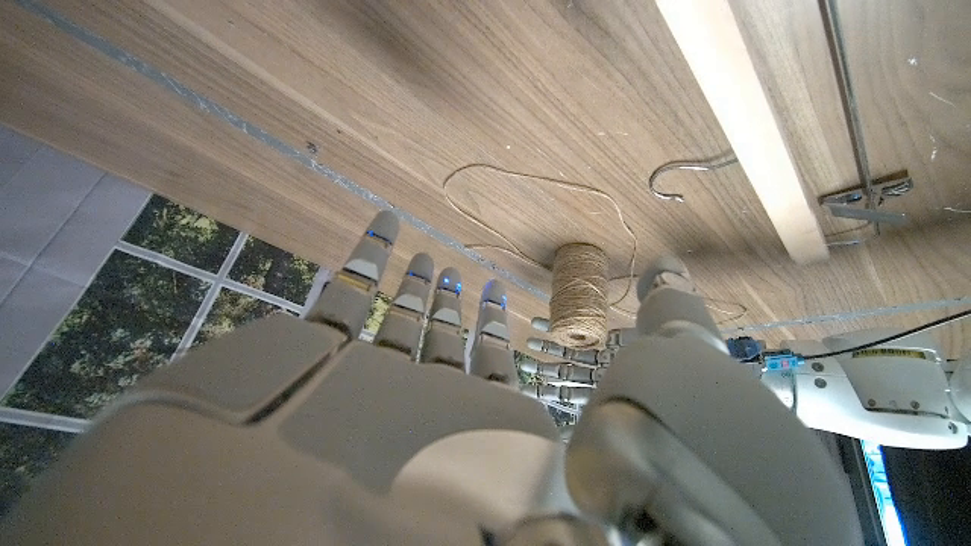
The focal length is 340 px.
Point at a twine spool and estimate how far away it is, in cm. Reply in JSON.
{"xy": [578, 302], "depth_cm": 37.8}
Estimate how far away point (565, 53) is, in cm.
23.0
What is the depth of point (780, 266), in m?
0.392
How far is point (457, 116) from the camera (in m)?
0.287
